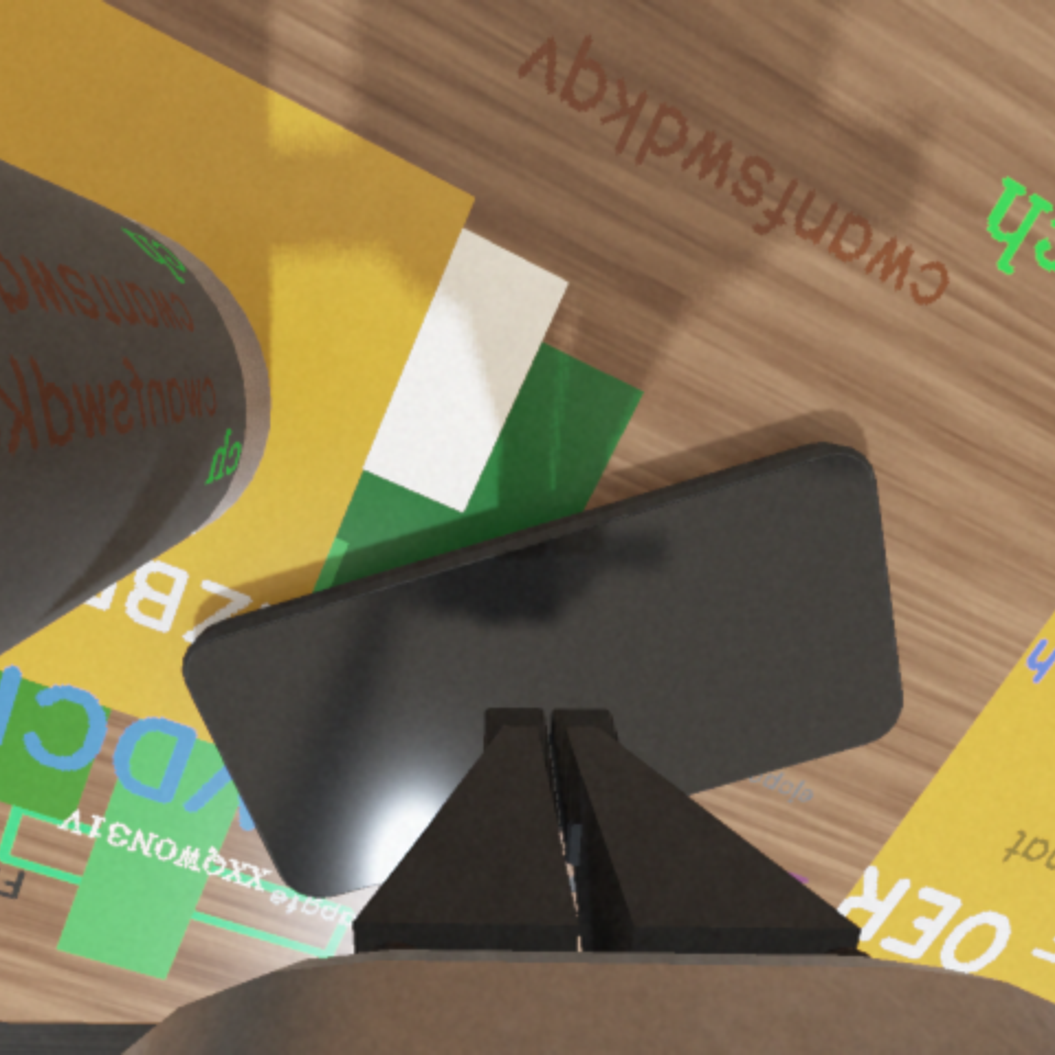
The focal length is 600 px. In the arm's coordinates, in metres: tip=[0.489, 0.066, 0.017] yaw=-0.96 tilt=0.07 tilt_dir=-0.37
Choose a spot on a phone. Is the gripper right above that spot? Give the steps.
Phone: at (570, 609)
Spot straight below the gripper: (530, 657)
Gap right in the image ≈ 0.009 m
Gap up in the image ≈ 0.011 m
Image right, in the arm's axes = (cos(yaw), sin(yaw)) = (cos(-0.96), sin(-0.96)) = (0.574, -0.819)
Image up, in the arm's axes = (-sin(yaw), cos(yaw)) = (0.819, 0.574)
Move = gap right * image right + gap up * image up = 0.009 * (0.574, -0.819) + 0.011 * (0.819, 0.574) = (0.014, -0.001) m
Target = tip + move = (0.489, 0.066) + (0.014, -0.001) = (0.503, 0.065) m
Length of the move = sqrt(0.014^2 + (-0.001)^2) = 0.014 m
Lined up (within 0.02 m)? 0.014 < 0.02, so yes
